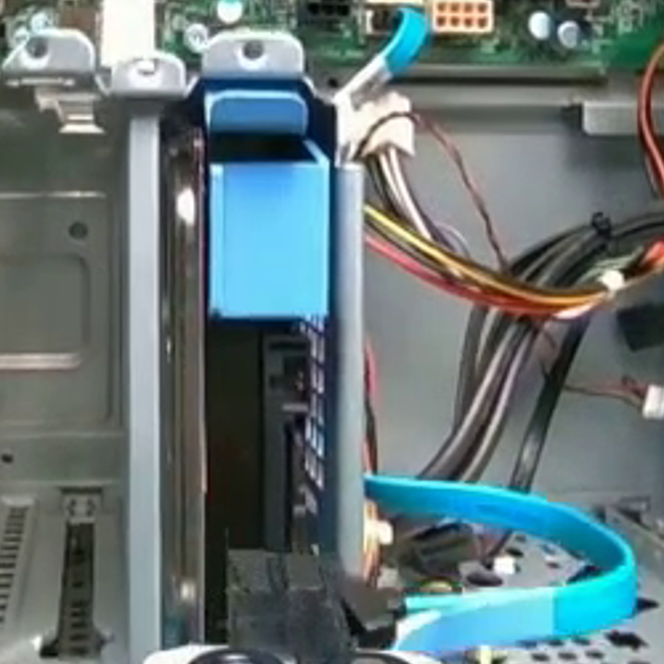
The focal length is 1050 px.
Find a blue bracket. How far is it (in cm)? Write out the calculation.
Location: (269, 208)
Endpoints: (265, 88), (271, 316)
Apparent size = √((271 − 265)² + (316 − 88)²) = 228 px
True size ≈ 3.9 cm
Depth = focal length × true size / apparent size = 1050 × 3.9 / 228 = 18.0 cm
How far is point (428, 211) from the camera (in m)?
0.345
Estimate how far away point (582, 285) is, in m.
0.292
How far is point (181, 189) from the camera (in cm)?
19.1
